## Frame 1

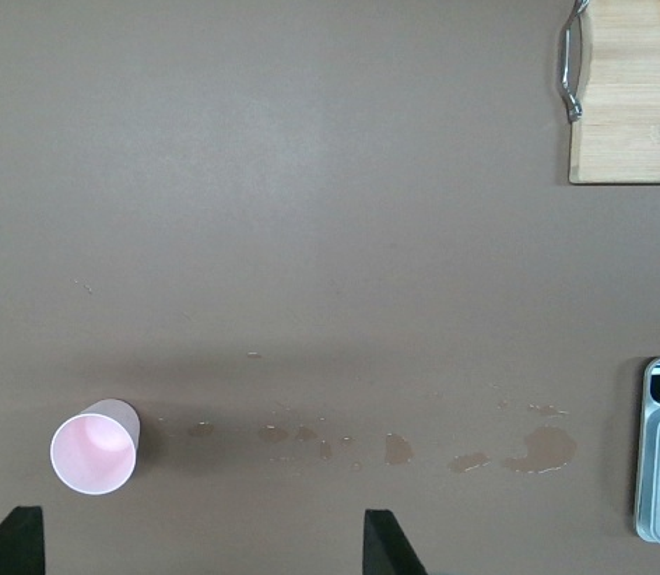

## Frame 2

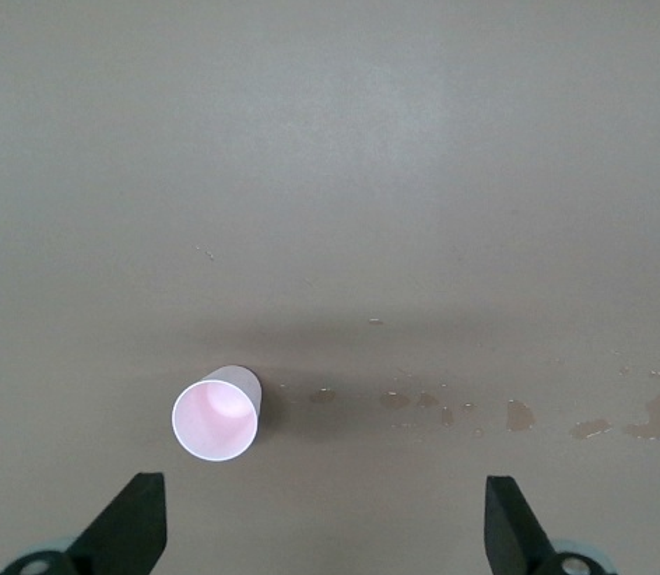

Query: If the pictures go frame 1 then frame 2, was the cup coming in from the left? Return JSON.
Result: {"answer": "yes"}
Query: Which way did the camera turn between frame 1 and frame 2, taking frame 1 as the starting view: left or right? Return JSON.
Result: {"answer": "left"}
